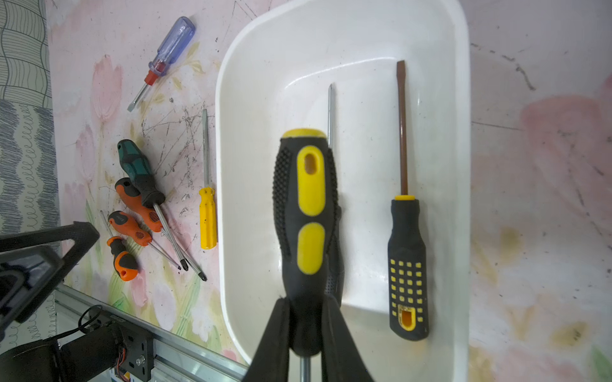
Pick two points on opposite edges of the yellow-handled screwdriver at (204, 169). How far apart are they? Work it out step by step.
Actual span ≈ 15.9 cm
Opposite edges: (202, 113), (209, 249)
Apparent span = √((209 − 202)² + (249 − 113)²) = 136 px
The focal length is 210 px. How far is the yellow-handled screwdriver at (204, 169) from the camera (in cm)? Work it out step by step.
Distance from the camera = focal length × actual span / apparent span = 210 × 15.9 / 136 = 24.6 cm
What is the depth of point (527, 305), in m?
0.143
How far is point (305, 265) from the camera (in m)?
0.081
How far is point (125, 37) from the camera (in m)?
0.351
